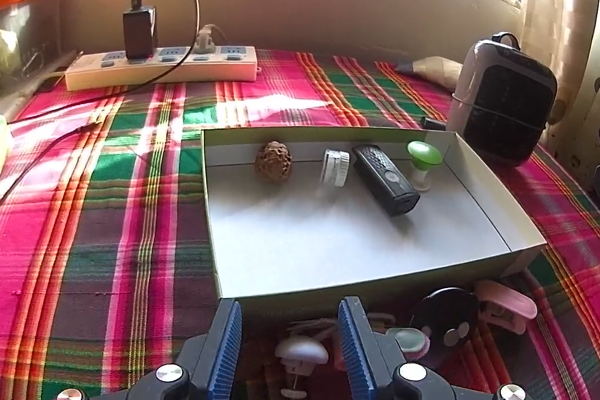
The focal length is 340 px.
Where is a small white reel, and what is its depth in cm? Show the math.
Location: (335, 168)
Endpoints: (332, 185), (337, 151)
Apparent span = sqrt((337 - 332)**2 + (185 - 151)**2) = 34 px
Real span ~ 2.6 cm
Depth = focal length * real span / apparent span = 340 * 2.6 / 34 = 26.0 cm
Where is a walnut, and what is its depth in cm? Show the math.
Location: (272, 159)
Endpoints: (265, 179), (283, 144)
Apparent span = sqrt((283 - 265)**2 + (179 - 144)**2) = 39 px
Real span ~ 2.9 cm
Depth = focal length * real span / apparent span = 340 * 2.9 / 39 = 25.3 cm
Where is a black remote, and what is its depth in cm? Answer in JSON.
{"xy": [384, 179], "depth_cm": 24.6}
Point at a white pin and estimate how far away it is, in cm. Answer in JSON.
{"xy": [300, 356], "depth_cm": 14.5}
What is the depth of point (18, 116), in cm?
30.8
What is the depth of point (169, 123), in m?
0.309
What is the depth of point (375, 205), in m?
0.257
